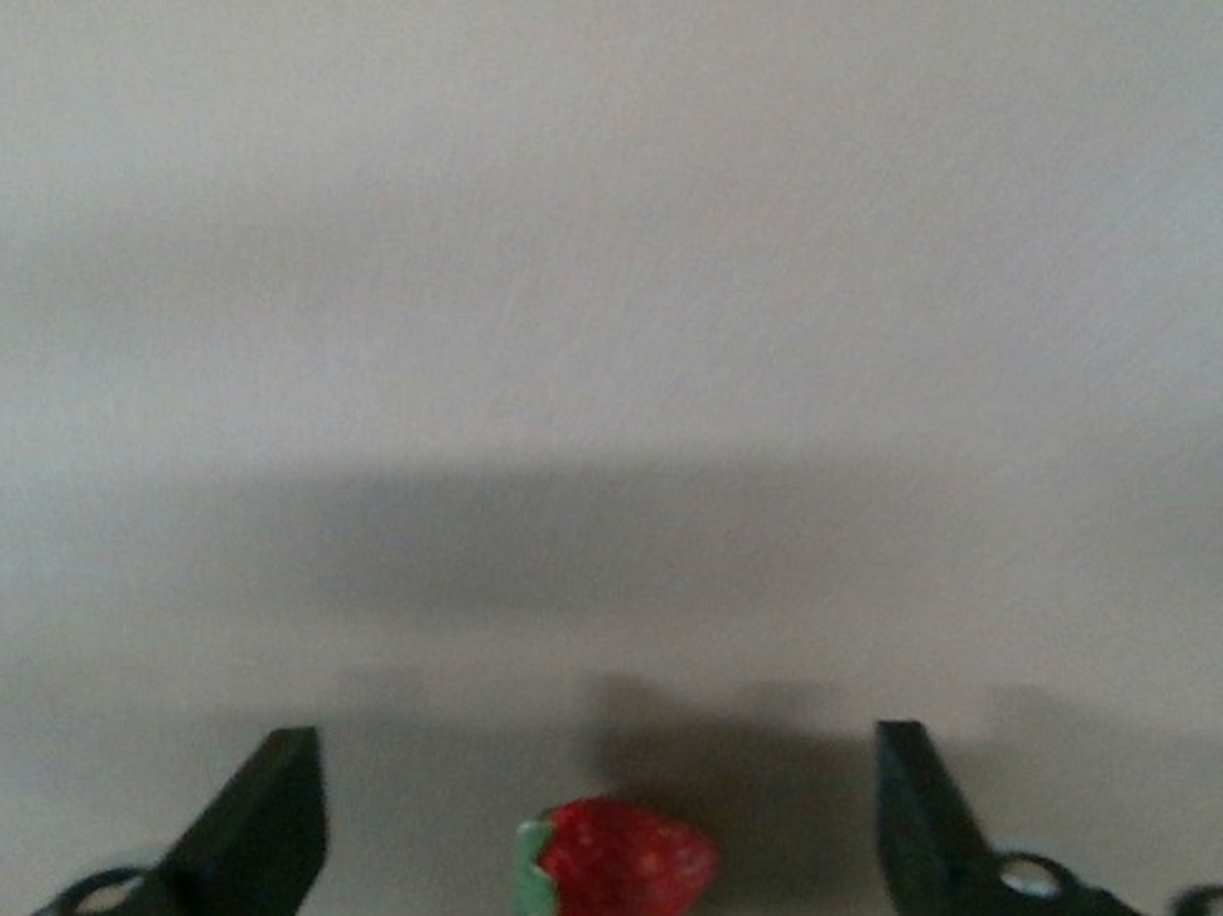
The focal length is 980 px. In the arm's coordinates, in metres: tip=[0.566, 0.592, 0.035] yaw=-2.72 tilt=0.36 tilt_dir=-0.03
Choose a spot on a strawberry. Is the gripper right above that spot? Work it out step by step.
Strawberry: at (608, 889)
Spot straight below the gripper: (653, 699)
Gap right in the picture ≈ -0.002 m
Gap up in the picture ≈ -0.028 m
Picture right, in the arm's axes = (cos(yaw), sin(yaw)) = (cos(-2.72), sin(-2.72)) = (-0.912, -0.409)
Picture up, in the arm's axes = (-sin(yaw), cos(yaw)) = (0.409, -0.912)
Move = gap right * picture right + gap up * picture up = -0.002 * (-0.912, -0.409) + (-0.028) * (0.409, -0.912) = (-0.010, 0.026) m
Goal = tip + move = (0.566, 0.592) + (-0.010, 0.026) = (0.556, 0.618) m
Length of the move = sqrt((-0.010)^2 + 0.026^2) = 0.028 m
Lined up (within 0.02 m)? 0.028 >= 0.02, so no
